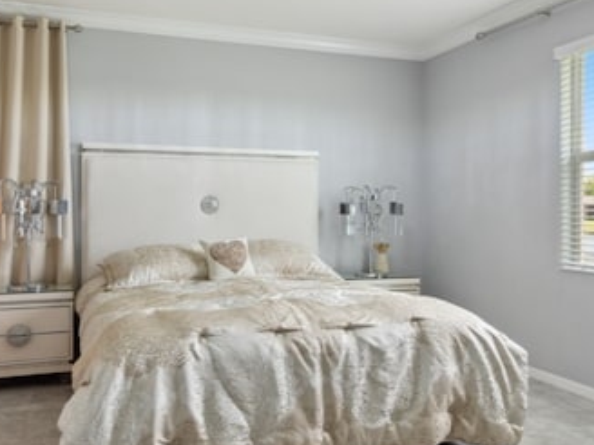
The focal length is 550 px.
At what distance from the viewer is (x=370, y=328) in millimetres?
2474

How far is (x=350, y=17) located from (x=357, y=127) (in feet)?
3.33

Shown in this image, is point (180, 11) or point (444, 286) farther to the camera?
point (444, 286)

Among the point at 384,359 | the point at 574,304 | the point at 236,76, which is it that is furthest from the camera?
the point at 236,76

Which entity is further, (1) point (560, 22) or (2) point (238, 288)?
(1) point (560, 22)

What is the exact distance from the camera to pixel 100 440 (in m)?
1.91

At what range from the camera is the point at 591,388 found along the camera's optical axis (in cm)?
364

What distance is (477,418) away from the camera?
2579 mm

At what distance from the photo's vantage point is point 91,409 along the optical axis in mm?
1916

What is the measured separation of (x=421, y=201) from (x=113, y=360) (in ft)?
12.0

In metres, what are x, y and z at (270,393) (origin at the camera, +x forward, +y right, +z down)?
(2.22, -0.12, 0.68)

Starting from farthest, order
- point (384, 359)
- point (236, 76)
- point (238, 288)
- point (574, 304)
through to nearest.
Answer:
point (236, 76)
point (574, 304)
point (238, 288)
point (384, 359)

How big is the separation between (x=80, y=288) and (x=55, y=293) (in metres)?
0.26

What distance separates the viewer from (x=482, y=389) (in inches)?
102

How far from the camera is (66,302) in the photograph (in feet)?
11.5

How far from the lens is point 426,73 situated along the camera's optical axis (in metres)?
5.13

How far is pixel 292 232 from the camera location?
14.8 ft

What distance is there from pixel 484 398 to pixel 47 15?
3.68 meters

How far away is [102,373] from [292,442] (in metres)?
0.82

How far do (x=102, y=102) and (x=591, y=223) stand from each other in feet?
11.3

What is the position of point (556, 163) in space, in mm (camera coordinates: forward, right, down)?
(3853, 1695, -397)

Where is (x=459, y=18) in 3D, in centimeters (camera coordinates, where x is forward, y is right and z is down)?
(433, 122, -157)
